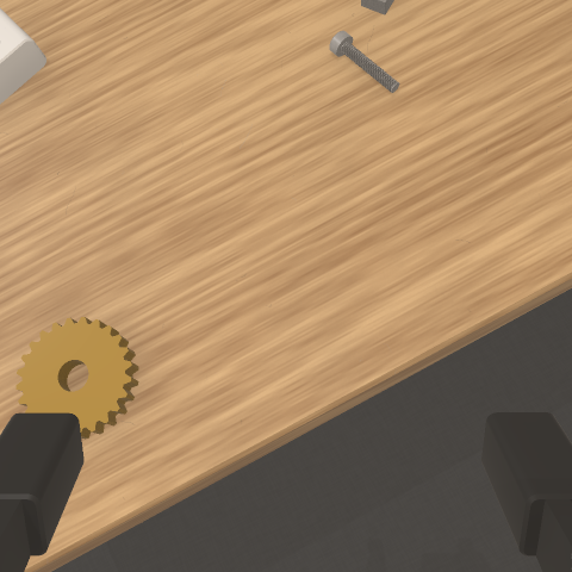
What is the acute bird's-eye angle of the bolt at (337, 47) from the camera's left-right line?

47 degrees.

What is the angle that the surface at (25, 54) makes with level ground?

90 degrees.

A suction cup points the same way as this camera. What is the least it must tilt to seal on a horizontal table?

19 degrees.

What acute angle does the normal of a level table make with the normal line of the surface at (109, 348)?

0 degrees.

